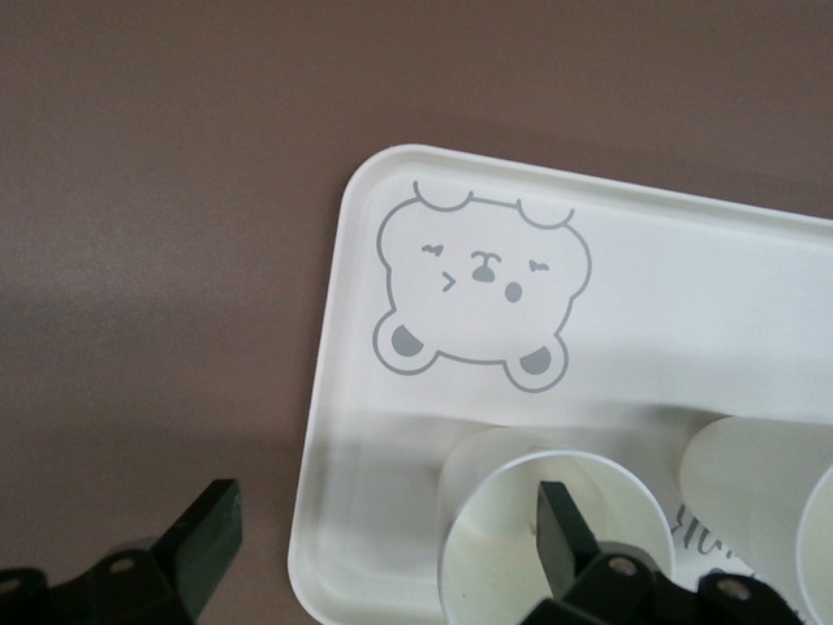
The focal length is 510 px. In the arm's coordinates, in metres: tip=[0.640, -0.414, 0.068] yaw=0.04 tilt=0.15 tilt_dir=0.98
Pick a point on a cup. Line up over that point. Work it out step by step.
Cup: pixel (490, 578)
Spot straight below the gripper: (385, 457)
Offset right in the picture ≈ 0.045 m
Offset up in the picture ≈ -0.053 m
Picture right, in the arm's axes = (cos(yaw), sin(yaw)) = (cos(0.04), sin(0.04)) = (0.999, 0.040)
Picture up, in the arm's axes = (-sin(yaw), cos(yaw)) = (-0.040, 0.999)
Move = offset right * picture right + offset up * picture up = 0.045 * (0.999, 0.040) + (-0.053) * (-0.040, 0.999) = (0.047, -0.051) m
Target = tip + move = (0.640, -0.414) + (0.047, -0.051) = (0.687, -0.465) m
Distance to move = sqrt(0.047^2 + (-0.051)^2) = 0.069 m
Lined up before the move (within 0.02 m)? 0.069 >= 0.02, so no
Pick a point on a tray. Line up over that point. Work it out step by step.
Tray: pixel (612, 315)
Spot straight below the gripper: (385, 457)
Offset right in the picture ≈ 0.111 m
Offset up in the picture ≈ 0.065 m
Picture right, in the arm's axes = (cos(yaw), sin(yaw)) = (cos(0.04), sin(0.04)) = (0.999, 0.040)
Picture up, in the arm's axes = (-sin(yaw), cos(yaw)) = (-0.040, 0.999)
Move = offset right * picture right + offset up * picture up = 0.111 * (0.999, 0.040) + 0.065 * (-0.040, 0.999) = (0.108, 0.069) m
Target = tip + move = (0.640, -0.414) + (0.108, 0.069) = (0.748, -0.345) m
Distance to move = sqrt(0.108^2 + 0.069^2) = 0.128 m
Lined up before the move (within 0.02 m)? 0.128 >= 0.02, so no
